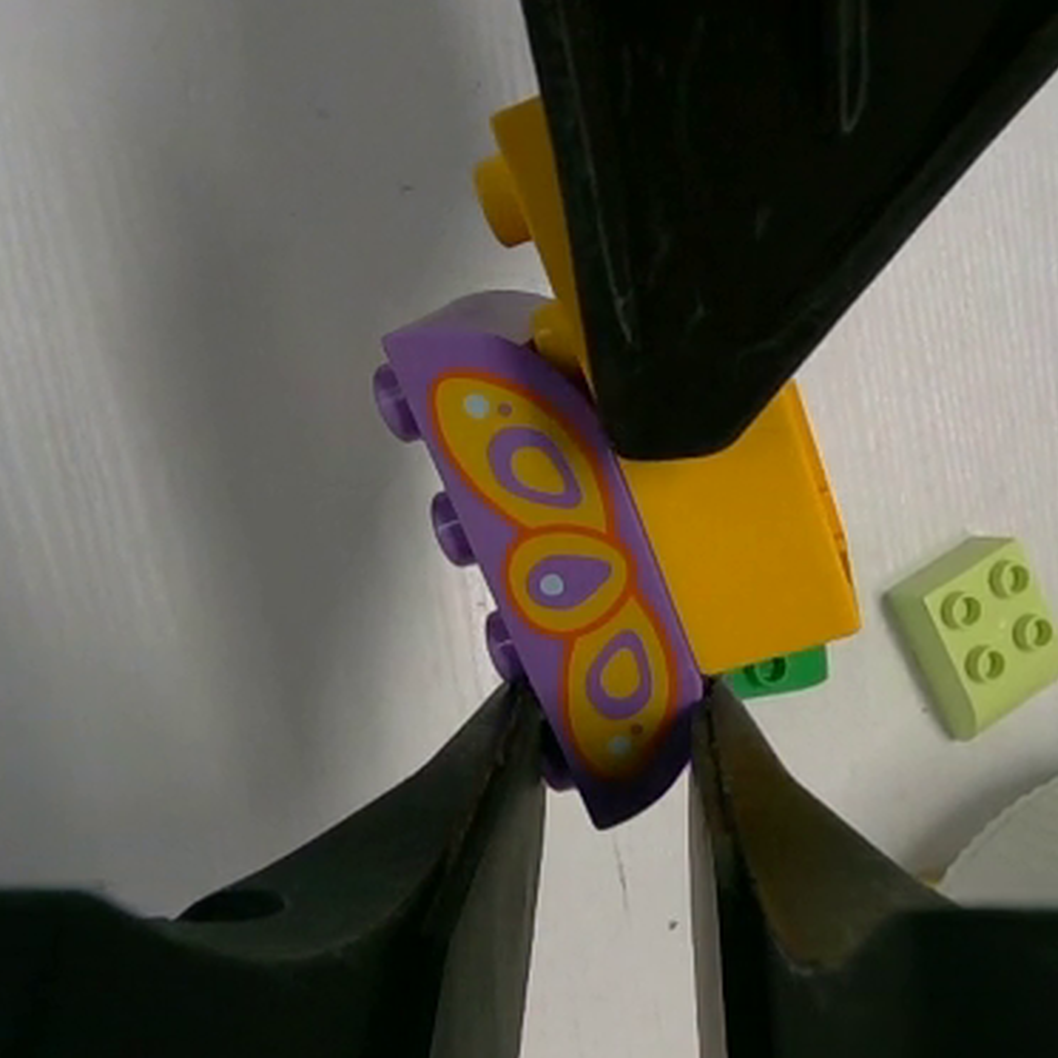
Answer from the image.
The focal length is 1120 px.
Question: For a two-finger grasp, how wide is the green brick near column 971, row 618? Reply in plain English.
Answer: Looks like 3.7 centimeters.

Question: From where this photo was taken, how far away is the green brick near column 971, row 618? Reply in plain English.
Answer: Its depth is about 28.2 centimeters.

